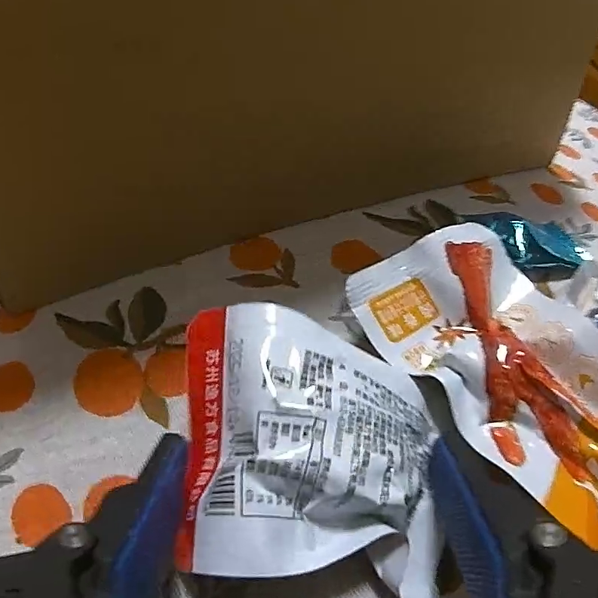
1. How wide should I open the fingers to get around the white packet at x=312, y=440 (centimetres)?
5.8 centimetres
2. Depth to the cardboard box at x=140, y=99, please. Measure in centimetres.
12.0 centimetres
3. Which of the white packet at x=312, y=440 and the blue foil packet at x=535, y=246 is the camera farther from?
The blue foil packet
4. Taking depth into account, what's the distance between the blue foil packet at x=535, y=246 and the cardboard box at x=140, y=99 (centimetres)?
16.0 centimetres
